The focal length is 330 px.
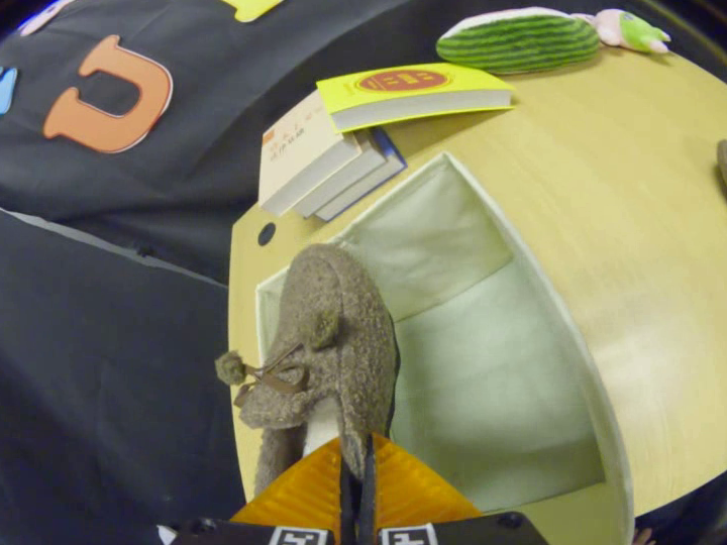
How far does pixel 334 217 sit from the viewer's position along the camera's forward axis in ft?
1.76

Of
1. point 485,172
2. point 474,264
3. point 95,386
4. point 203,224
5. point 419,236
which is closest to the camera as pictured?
point 419,236

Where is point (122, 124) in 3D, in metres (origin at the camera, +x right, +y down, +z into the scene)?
(-0.559, -0.434, 0.554)

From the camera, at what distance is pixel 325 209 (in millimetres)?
511

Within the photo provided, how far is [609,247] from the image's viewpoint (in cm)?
26.7

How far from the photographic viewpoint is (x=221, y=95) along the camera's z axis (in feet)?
1.93

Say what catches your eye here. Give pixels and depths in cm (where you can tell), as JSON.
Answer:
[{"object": "green striped plush toy", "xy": [520, 42]}, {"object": "wooden worktop", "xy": [606, 240], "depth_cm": 27.1}, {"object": "small pink-green toy", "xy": [632, 30]}, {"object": "fuzzy grey-brown shoe", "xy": [325, 341]}, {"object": "open storage box", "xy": [495, 380], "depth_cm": 28.9}, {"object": "yellow book", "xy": [416, 94], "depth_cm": 37.3}]

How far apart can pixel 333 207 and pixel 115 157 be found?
24.74 inches

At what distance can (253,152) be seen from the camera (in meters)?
0.74

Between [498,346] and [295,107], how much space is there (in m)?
0.60

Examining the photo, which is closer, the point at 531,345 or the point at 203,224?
the point at 531,345

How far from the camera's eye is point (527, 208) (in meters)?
0.34

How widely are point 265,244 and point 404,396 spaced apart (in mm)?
463

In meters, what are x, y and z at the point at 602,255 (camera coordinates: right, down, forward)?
(0.238, -0.028, 0.270)

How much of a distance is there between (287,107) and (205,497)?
1.20m

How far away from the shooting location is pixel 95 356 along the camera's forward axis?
636 mm

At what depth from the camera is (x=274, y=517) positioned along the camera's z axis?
0.221 ft

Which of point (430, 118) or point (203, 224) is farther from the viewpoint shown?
point (203, 224)
